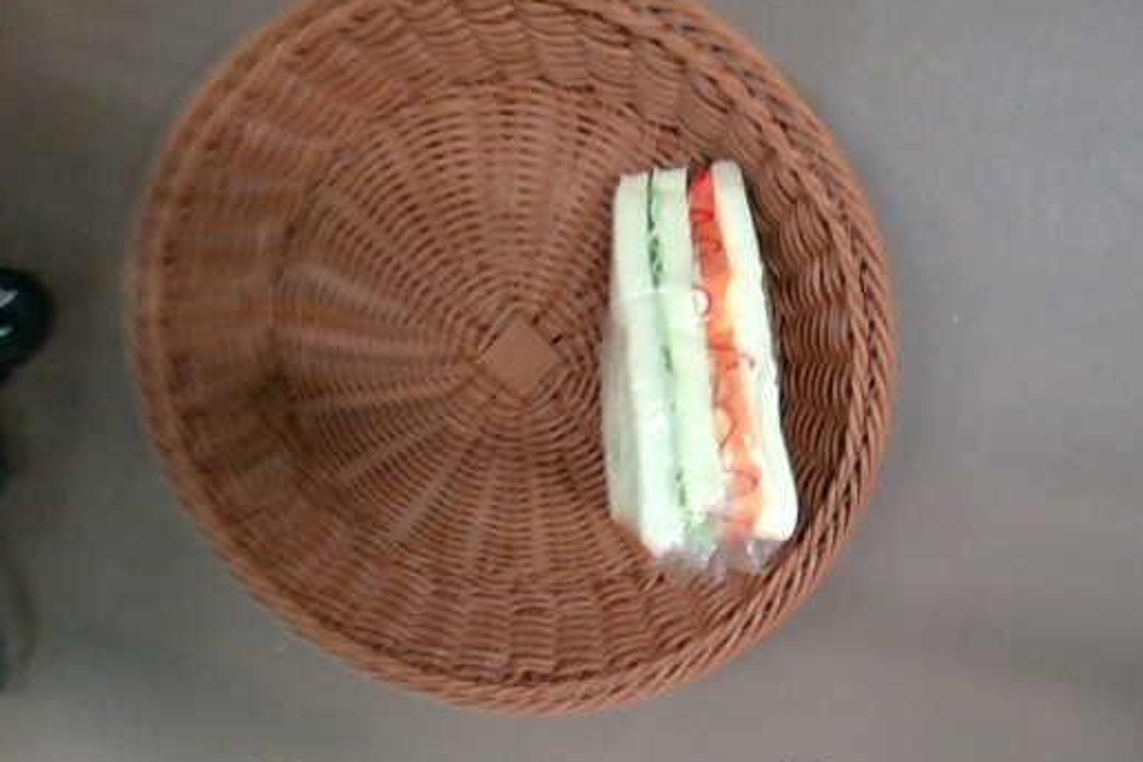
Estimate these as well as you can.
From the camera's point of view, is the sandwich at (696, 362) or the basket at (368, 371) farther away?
basket
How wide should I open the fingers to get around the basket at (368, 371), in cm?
28.6
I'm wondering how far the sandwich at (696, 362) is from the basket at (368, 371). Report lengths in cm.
15.9
